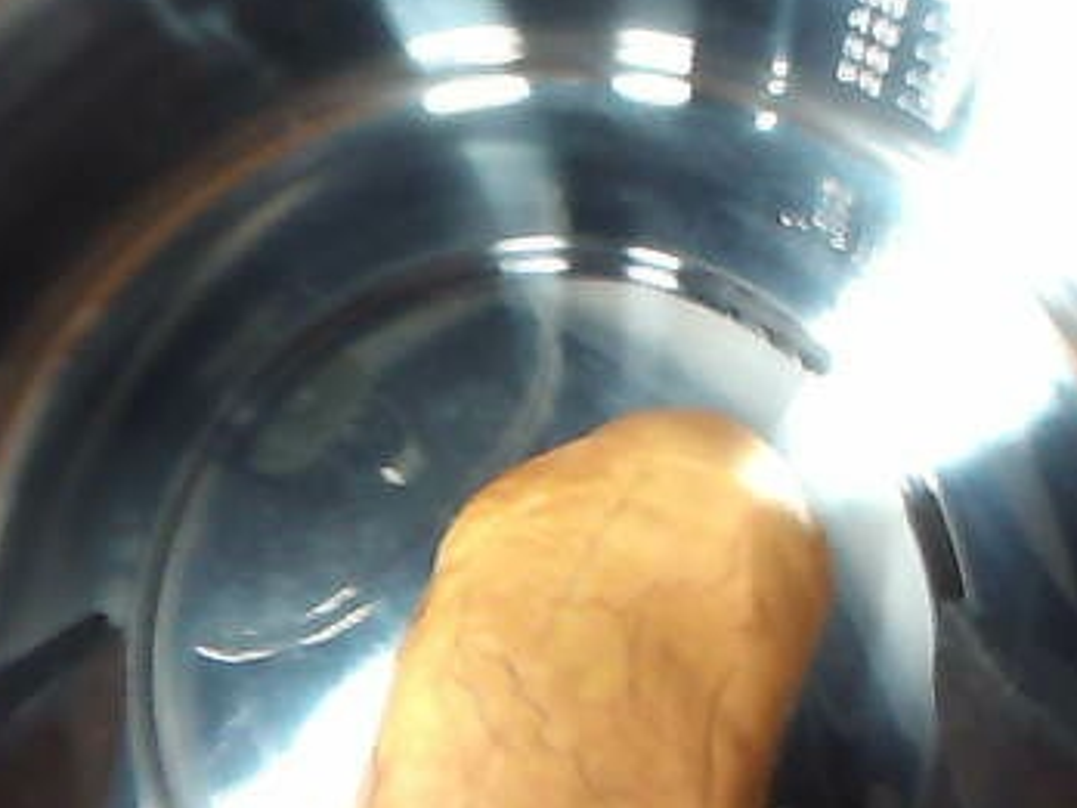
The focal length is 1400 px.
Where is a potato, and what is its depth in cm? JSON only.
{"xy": [617, 626], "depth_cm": 16.3}
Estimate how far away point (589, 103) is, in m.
0.220
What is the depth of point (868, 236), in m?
0.213
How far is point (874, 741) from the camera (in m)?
0.219
